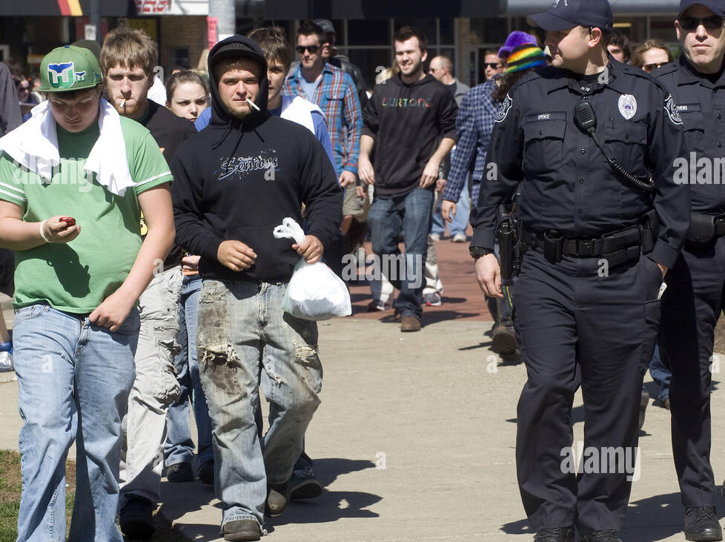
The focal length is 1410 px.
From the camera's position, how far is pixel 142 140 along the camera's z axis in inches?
207

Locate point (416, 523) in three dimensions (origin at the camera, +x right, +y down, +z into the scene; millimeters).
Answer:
(226, 1062, 5920)

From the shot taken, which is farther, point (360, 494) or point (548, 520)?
point (360, 494)

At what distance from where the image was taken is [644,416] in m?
7.57

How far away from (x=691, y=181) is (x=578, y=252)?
27.3 inches

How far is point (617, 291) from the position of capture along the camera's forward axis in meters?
5.26

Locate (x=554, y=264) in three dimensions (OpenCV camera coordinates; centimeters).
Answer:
(72, -3, 531)

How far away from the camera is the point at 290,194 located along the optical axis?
19.3ft

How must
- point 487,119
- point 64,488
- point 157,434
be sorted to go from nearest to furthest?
point 64,488
point 157,434
point 487,119

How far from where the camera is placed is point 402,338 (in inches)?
430

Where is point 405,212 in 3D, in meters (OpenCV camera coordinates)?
(0.35, -0.48, 11.51)

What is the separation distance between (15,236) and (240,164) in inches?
44.3

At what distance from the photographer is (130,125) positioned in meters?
5.28

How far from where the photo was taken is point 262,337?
230 inches

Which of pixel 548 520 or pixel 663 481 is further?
pixel 663 481

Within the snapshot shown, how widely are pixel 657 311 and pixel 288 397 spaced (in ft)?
5.03

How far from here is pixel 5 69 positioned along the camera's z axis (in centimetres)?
1054

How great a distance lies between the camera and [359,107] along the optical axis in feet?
35.6

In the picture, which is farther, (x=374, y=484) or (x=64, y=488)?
(x=374, y=484)

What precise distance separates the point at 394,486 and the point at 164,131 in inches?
78.1

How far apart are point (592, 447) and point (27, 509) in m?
2.09

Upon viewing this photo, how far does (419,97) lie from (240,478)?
6127 millimetres

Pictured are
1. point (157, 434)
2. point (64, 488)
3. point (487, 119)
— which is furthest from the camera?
point (487, 119)
